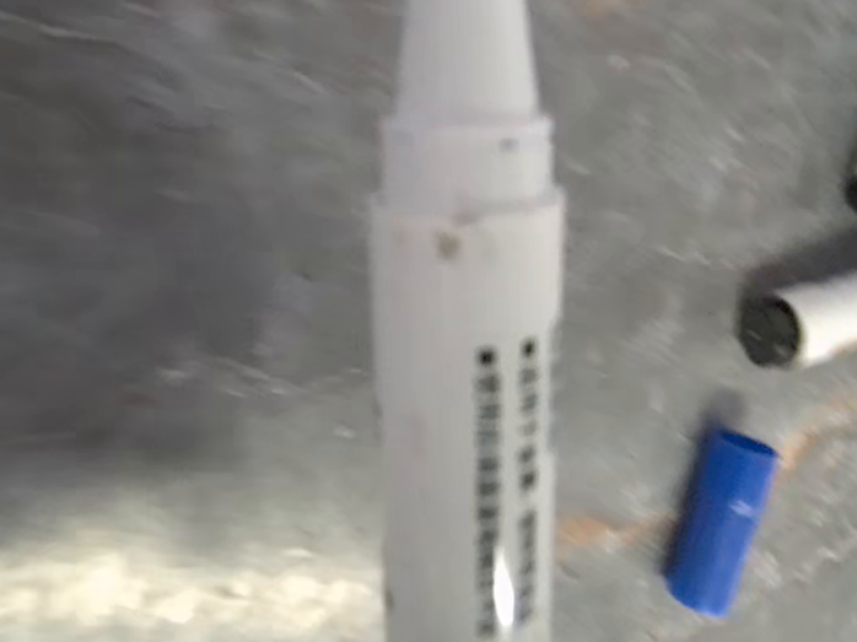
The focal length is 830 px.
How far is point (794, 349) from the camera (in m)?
0.163
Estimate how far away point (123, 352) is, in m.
0.112
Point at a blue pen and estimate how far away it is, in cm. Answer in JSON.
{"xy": [470, 349], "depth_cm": 5.6}
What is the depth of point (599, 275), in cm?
15.0
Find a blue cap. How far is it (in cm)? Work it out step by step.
Pixel: (720, 521)
Opposite edges: (693, 610), (746, 436)
Size in pixels = sqrt((746 - 693)^2 + (610 - 436)^2) = 182 px
Physical size ≈ 3.6 cm
Depth = focal length * physical size / size in pixels = 830 * 3.6 / 182 = 16.4 cm
